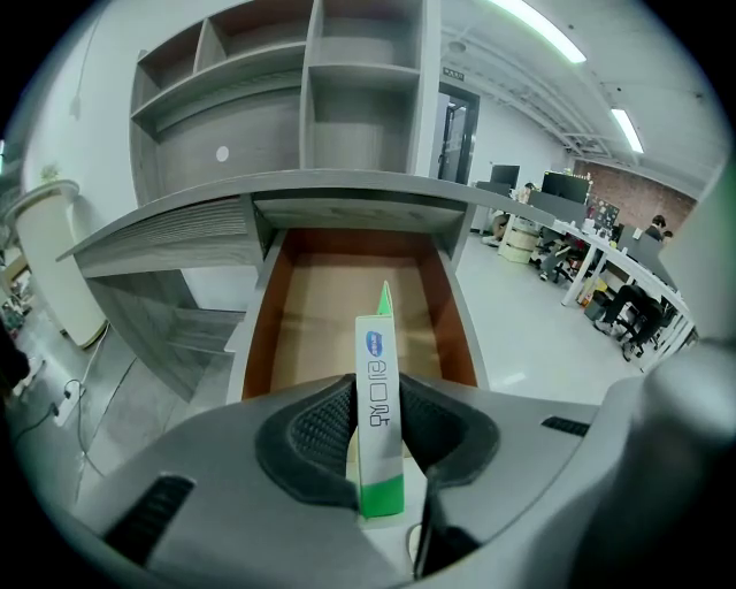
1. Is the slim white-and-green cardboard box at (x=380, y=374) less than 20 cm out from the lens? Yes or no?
yes
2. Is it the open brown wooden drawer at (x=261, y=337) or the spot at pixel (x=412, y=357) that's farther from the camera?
the spot at pixel (x=412, y=357)
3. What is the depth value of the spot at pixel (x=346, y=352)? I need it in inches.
6.6 in
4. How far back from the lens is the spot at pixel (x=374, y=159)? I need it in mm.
412 mm
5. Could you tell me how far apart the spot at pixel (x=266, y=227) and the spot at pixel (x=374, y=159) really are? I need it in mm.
412 mm
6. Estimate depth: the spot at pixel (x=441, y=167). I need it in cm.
295.2 cm
